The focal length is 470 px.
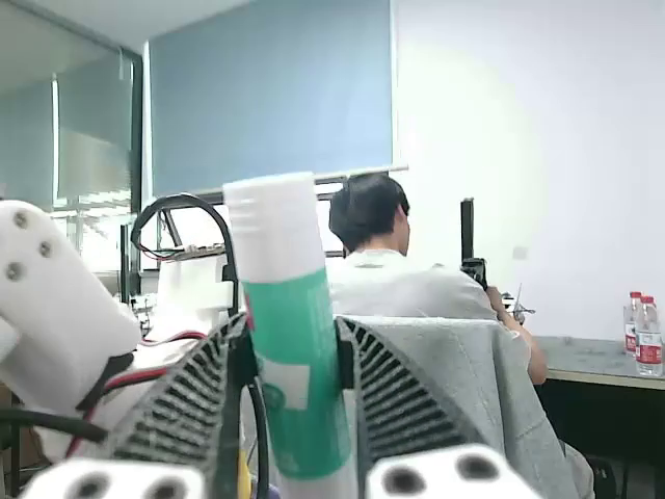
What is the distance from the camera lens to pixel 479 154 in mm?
2014

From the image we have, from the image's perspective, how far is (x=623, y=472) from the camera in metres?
1.41

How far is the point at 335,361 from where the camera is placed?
124mm

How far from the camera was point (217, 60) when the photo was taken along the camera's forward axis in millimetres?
2768

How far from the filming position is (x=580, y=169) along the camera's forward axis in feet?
5.89

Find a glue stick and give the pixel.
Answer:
(286,312)

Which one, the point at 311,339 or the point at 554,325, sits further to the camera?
the point at 554,325

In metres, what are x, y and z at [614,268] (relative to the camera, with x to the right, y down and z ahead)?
(0.993, 0.068, 1.712)

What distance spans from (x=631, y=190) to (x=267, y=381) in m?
1.91

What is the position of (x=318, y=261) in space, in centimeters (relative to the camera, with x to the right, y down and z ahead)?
(-0.6, 0.3, 11.8)

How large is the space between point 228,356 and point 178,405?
2.0cm

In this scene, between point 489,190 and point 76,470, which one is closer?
point 76,470

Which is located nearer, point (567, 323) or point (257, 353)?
point (257, 353)

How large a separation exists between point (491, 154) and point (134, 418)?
205.9 centimetres

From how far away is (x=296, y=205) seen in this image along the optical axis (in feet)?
0.37

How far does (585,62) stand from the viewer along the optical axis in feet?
5.88

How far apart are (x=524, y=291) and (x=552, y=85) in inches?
32.41

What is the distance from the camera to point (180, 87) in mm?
2925
